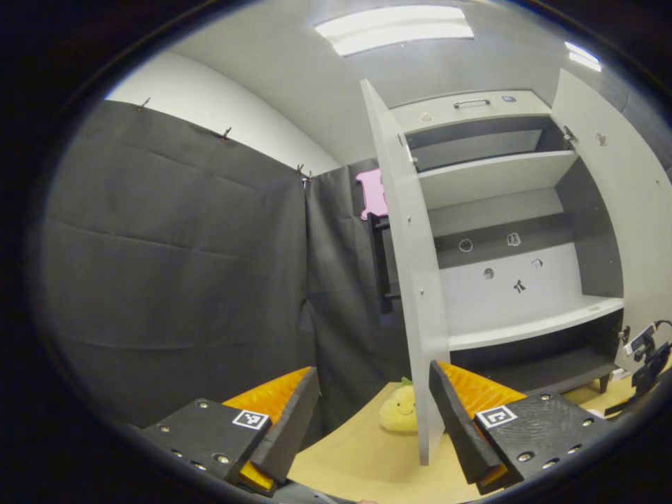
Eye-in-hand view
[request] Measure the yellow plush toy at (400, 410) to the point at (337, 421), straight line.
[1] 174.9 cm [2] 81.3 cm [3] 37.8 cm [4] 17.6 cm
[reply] [3]
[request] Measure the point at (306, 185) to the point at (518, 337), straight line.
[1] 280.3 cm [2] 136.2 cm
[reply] [2]
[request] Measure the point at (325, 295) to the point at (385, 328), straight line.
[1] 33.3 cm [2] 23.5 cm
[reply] [1]
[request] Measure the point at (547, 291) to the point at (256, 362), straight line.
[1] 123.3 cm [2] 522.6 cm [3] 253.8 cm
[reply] [1]
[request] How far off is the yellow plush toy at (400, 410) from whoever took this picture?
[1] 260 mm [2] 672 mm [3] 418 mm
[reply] [2]
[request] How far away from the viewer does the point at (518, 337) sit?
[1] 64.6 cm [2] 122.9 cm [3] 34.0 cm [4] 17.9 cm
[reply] [3]
